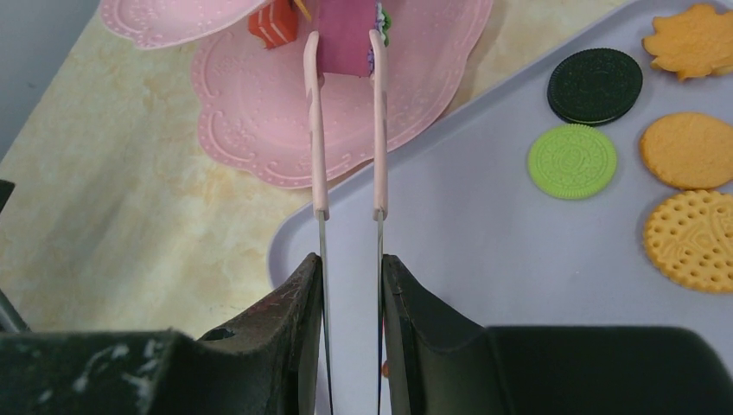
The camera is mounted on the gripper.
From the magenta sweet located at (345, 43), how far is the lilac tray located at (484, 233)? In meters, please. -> My estimate is 0.129 m.
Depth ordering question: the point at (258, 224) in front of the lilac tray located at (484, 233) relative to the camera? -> no
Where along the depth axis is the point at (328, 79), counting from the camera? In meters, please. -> About 0.296 m.
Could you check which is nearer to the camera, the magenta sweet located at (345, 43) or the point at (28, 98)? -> Pretty sure it's the magenta sweet located at (345, 43).
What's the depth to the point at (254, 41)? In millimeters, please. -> About 340 mm from the camera.
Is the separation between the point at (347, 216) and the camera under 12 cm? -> no
